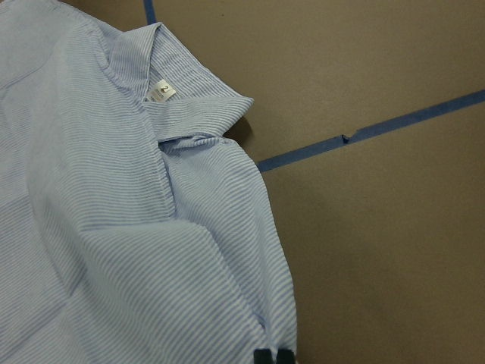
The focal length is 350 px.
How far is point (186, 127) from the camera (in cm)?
27.9
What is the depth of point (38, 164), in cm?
28.3
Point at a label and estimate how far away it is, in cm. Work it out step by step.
Position in the image: (162, 90)
Edge pixels: (152, 101), (169, 84)
Size in pixels = sqrt((169 - 152)^2 + (101 - 84)^2) = 24 px
Real size: about 2.2 cm
Distance = focal length * real size / size in pixels = 350 * 2.2 / 24 = 32.1 cm
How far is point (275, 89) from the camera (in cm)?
30.3
